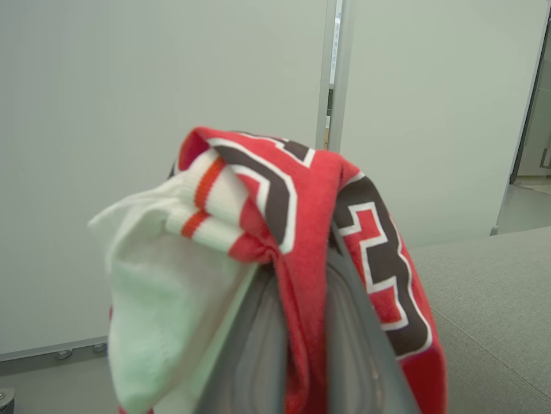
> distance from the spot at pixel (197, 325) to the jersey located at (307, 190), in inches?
1.9 in.
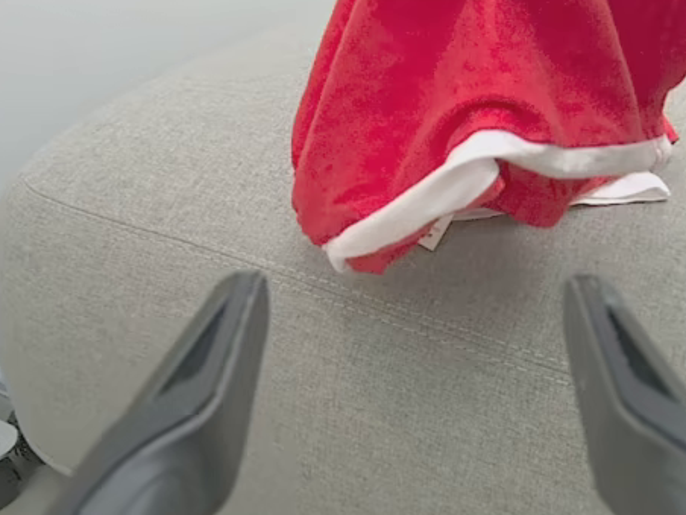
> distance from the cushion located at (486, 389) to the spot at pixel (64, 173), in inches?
12.0 in.
